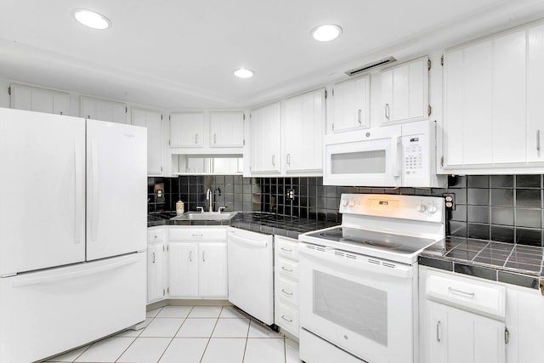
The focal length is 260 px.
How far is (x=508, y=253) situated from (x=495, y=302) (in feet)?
1.36

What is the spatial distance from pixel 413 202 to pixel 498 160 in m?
0.58

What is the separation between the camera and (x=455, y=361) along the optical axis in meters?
1.29

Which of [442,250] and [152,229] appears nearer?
[442,250]

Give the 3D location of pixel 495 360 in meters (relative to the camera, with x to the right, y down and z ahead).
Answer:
(1.02, 0.81, 1.18)

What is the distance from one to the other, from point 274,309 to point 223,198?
62.0 inches

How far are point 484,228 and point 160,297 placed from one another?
286cm

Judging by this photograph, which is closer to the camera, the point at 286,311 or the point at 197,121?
the point at 286,311

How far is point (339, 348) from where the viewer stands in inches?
67.1

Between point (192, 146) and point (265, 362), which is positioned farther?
point (192, 146)

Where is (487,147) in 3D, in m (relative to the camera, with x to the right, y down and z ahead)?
(1.25, -0.20, 1.51)

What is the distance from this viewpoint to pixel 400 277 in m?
1.42

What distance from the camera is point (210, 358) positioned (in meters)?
1.96

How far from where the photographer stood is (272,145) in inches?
109

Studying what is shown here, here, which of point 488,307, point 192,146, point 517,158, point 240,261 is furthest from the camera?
point 192,146

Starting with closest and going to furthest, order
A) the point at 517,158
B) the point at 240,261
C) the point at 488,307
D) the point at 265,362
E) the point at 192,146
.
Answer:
the point at 488,307, the point at 517,158, the point at 265,362, the point at 240,261, the point at 192,146

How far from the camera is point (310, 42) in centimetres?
170

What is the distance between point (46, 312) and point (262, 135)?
2321 mm

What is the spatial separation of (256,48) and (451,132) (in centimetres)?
138

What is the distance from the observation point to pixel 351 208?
2.27 meters

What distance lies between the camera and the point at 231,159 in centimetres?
329

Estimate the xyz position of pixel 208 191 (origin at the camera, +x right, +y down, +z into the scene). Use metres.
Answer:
(-0.82, 0.13, 3.37)

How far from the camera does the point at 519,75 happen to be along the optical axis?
55.2 inches
